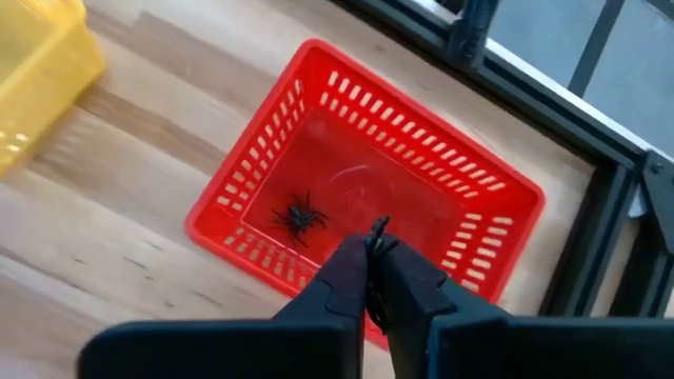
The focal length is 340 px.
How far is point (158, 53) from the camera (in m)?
0.207
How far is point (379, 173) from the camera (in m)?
0.226
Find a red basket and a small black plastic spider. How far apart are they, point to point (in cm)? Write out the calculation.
Red basket: pixel (342, 141), depth ≈ 22.1 cm
Small black plastic spider: pixel (300, 217), depth ≈ 21.3 cm
Offset in the image plane ≈ 5.5 cm
Depth offset = 22.1 − 21.3 = 0.8 cm
Total distance = √(offset in the image plane² + depth offset²) = √(5.5² + 0.8²) = 5.6 cm
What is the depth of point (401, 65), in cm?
23.5
